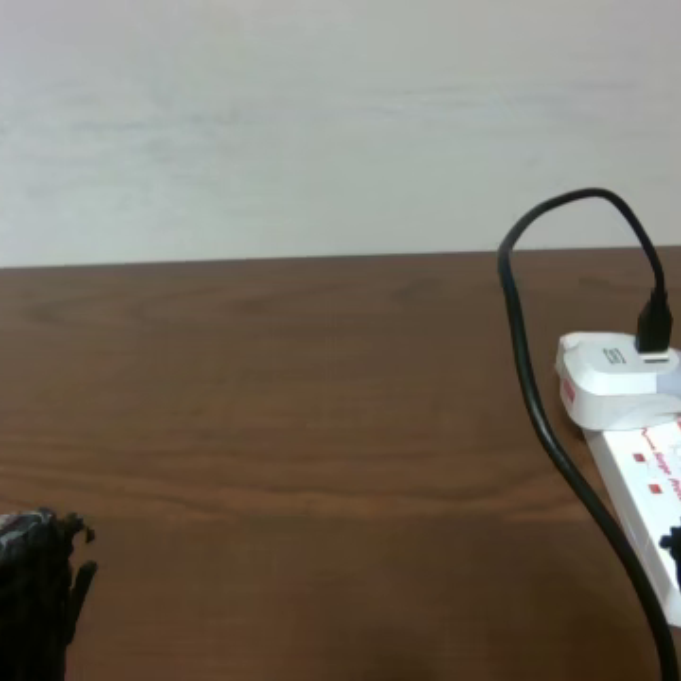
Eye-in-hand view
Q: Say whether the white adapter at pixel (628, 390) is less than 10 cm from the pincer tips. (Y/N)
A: N
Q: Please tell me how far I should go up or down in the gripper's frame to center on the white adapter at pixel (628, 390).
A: down: 9.2 cm
